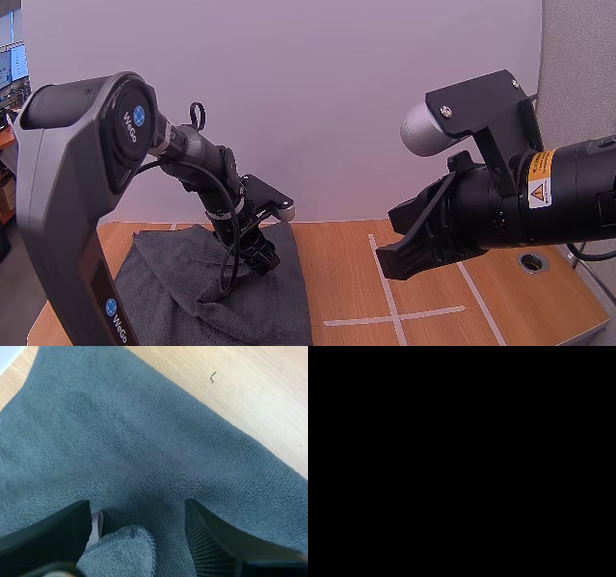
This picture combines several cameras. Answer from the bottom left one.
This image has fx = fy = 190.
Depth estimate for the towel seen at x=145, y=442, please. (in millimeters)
roughly 149 mm
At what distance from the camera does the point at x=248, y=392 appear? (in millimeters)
roughly 143 mm
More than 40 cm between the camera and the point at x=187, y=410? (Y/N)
N
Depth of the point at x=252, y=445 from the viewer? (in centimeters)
roughly 13.5 cm
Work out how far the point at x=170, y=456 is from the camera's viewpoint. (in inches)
roughly 5.8 in
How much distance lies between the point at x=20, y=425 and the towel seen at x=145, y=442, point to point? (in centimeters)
roughly 11.3 cm
